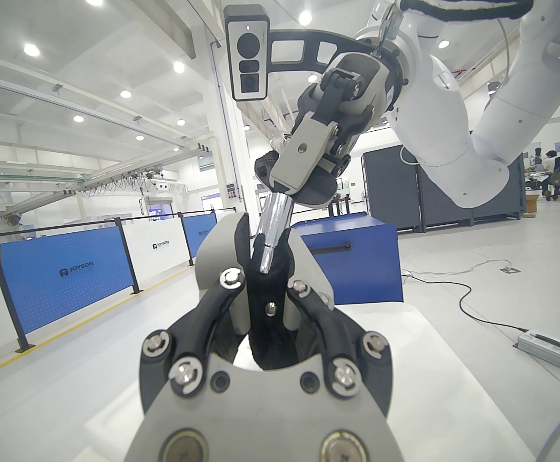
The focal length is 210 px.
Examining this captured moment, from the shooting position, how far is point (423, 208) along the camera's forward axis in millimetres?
3628

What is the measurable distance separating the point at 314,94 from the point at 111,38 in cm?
482.5

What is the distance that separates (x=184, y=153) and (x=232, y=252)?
6749 mm

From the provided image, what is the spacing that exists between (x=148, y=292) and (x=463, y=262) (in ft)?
13.36

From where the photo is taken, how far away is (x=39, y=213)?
4.80 metres

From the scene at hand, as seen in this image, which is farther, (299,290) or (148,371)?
(299,290)

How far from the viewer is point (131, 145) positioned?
596.3 cm

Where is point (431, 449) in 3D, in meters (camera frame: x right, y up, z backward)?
(0.196, -0.256, -0.219)

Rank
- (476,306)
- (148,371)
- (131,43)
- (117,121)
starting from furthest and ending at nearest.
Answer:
(117,121) > (131,43) > (476,306) > (148,371)

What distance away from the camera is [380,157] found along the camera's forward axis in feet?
12.29

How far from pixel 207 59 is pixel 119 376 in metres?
5.18

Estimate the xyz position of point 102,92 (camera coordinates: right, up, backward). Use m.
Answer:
(-3.335, 2.882, -3.949)

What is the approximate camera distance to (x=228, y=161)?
19.064 ft

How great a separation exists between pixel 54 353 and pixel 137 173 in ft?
20.18

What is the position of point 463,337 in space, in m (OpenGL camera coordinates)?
(1.152, -0.604, -1.150)

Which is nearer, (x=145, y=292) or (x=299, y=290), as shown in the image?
(x=299, y=290)

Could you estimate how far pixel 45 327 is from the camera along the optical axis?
2129 mm

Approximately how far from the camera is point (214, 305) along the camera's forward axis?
3.21 inches

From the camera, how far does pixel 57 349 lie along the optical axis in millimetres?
1804

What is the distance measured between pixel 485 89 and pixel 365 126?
854.6cm

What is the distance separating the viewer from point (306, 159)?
12.7 centimetres

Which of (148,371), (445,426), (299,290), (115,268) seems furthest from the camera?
(115,268)

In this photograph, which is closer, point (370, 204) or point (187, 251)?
point (370, 204)
